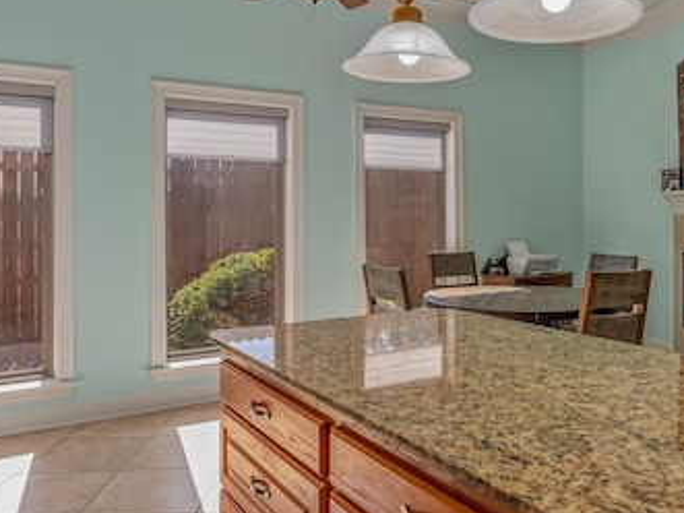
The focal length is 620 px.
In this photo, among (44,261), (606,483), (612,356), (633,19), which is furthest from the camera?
(44,261)

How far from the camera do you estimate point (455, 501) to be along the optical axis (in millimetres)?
909

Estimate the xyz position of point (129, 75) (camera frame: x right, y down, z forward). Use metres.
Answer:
(-1.27, -1.11, 3.88)

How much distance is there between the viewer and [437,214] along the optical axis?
197 inches

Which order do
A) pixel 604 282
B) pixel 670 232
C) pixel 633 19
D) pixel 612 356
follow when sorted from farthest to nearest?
1. pixel 670 232
2. pixel 604 282
3. pixel 633 19
4. pixel 612 356

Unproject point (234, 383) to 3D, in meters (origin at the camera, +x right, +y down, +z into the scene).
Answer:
(-0.29, 0.35, 1.81)

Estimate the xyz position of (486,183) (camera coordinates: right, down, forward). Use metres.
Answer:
(1.23, -0.62, 5.06)

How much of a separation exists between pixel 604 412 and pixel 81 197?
11.4 ft

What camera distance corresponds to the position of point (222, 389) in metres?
1.93

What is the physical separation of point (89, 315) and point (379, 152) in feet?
7.48

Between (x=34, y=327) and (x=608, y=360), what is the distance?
11.5 ft

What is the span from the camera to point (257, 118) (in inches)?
169

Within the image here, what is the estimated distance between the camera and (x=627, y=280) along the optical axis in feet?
9.02

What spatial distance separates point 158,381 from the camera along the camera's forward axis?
4.10m

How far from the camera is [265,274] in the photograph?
177 inches

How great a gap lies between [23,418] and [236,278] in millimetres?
1442

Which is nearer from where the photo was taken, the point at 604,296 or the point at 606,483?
the point at 606,483

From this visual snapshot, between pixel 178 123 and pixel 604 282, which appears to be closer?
pixel 604 282

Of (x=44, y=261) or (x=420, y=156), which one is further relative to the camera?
(x=420, y=156)

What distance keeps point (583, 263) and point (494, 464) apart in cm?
511

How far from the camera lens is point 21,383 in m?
3.87

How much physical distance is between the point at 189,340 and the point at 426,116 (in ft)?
7.83

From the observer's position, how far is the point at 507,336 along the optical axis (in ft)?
5.69
